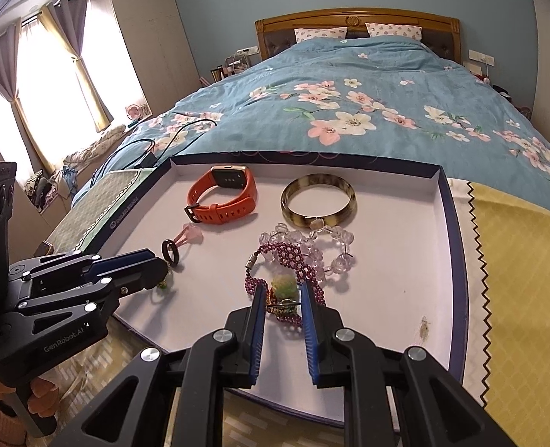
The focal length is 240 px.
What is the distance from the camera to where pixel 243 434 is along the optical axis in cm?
8.9

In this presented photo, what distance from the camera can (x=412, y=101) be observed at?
1.903ft

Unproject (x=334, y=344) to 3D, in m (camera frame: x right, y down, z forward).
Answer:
(0.021, 0.043, 0.074)

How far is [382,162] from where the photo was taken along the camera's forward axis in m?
0.180

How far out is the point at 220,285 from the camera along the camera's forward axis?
0.528ft

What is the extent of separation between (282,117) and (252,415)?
0.490 m

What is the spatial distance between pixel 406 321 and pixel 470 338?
0.046 metres

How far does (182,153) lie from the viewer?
504mm

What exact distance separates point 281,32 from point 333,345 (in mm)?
2332

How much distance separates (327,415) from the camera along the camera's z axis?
0.289 feet

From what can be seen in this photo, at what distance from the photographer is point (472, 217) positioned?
5.84 inches

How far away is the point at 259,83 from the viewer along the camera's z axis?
817mm

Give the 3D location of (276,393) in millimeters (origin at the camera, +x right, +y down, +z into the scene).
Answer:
(0, 90, 103)

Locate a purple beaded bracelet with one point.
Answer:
[284,263]

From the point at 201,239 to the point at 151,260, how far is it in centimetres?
5.6

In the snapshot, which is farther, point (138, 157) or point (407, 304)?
point (138, 157)

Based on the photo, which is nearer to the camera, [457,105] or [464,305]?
[464,305]

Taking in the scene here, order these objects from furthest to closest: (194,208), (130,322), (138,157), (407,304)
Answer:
1. (138,157)
2. (194,208)
3. (130,322)
4. (407,304)
